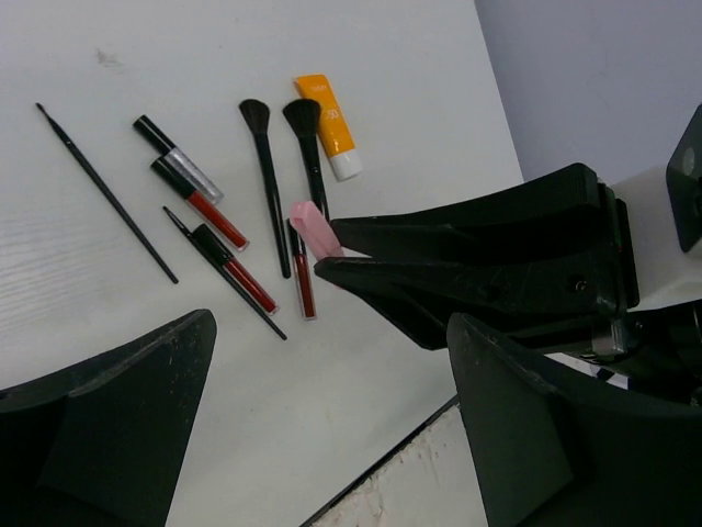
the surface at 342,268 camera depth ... 19.4 centimetres.
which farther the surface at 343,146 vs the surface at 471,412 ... The surface at 343,146.
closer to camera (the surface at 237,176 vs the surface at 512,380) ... The surface at 512,380.
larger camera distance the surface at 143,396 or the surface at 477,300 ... The surface at 477,300.
